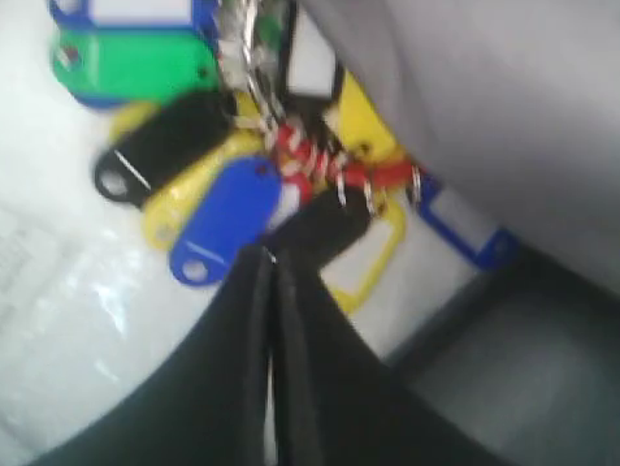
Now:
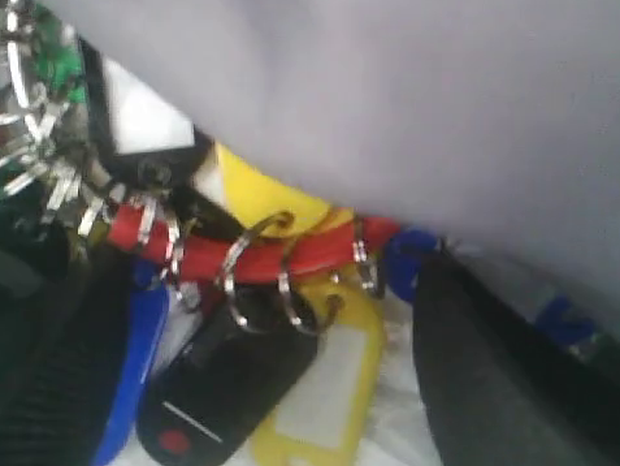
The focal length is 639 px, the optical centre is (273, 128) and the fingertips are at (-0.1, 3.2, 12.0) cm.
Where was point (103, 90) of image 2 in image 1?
[289, 51]
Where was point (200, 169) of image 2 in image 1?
[327, 109]
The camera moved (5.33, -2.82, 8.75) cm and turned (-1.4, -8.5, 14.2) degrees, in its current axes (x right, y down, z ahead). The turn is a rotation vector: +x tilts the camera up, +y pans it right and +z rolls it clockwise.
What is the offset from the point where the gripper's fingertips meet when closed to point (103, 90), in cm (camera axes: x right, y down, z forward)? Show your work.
In image 1: (289, 51)
Lens distortion: small
Corrected for the turn = (289, 51) rotated by (1.4, 8.5, -14.2) degrees = (362, 21)
Disparity in x = 362 - 103 = 259 px
Pixels from centre = 362 - 273 = 89 px
Depth = (focal length * move right - pixels from centre * move ahead) / disparity = (639 * 5.33 - 89 * 8.75) / 259 = (3405.87 - 778.75) / 259 = 2627.12 / 259 = 10.1 cm
Right of the camera = (x - centre x) * depth / focal length = (103 - 273) * 10.1 / 639 = -2.7 cm
Down from the camera = (y - centre y) * depth / focal length = (90 - 128) * 10.1 / 639 = -0.6 cm
Offset = (right, down, depth) - fingertips = (-2.7, -0.6, 10.1) - (-0.1, 3.2, 12.0) = (-2.6, -3.8, -1.9) cm
Between the fingers? no
